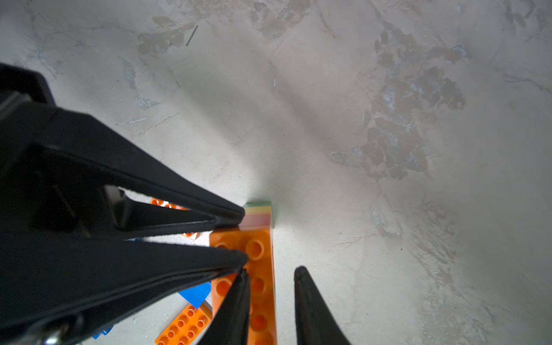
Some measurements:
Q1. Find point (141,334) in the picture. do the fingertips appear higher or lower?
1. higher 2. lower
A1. 1

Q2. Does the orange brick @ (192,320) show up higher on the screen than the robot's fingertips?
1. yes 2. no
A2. 2

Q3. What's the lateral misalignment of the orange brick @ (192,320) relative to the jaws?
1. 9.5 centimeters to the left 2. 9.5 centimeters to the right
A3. 1

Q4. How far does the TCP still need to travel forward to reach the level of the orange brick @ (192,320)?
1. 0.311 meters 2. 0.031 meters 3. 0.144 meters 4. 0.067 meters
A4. 4

